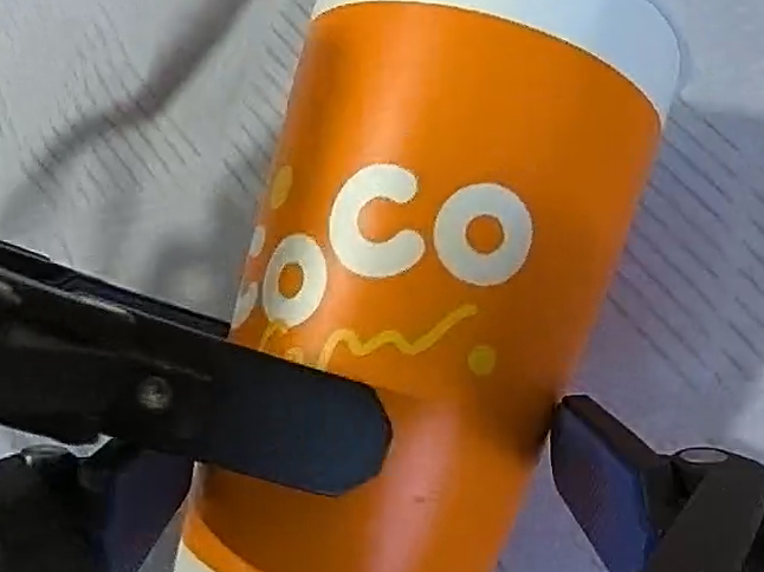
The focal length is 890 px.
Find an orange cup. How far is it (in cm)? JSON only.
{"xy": [491, 73], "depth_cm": 12.5}
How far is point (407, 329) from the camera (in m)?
0.124
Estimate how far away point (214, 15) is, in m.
0.283
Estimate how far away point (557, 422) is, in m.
0.129
